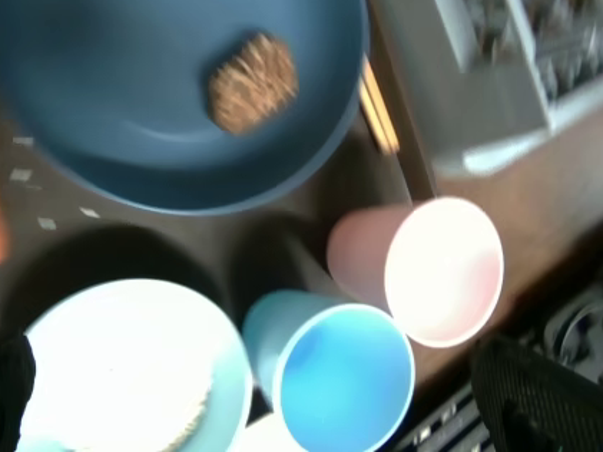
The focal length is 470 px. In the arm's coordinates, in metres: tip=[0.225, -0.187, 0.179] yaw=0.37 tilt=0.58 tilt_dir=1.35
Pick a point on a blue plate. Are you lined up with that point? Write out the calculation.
Blue plate: at (112, 16)
Going straight down, the gripper lands at: (144, 257)
Gap right in the picture ≈ -0.021 m
Gap up in the picture ≈ 0.138 m
Picture right, in the arm's axes = (cos(yaw), sin(yaw)) = (cos(0.37), sin(0.37)) = (0.932, 0.362)
Picture up, in the arm's axes = (-sin(yaw), cos(yaw)) = (-0.362, 0.932)
Move = gap right * picture right + gap up * picture up = -0.021 * (0.932, 0.362) + 0.138 * (-0.362, 0.932) = (-0.070, 0.121) m
Target = tip + move = (0.225, -0.187) + (-0.070, 0.121) = (0.155, -0.066) m
Distance to move = sqrt((-0.070)^2 + 0.121^2) = 0.140 m
Lined up (within 0.02 m)? 0.140 >= 0.02, so no
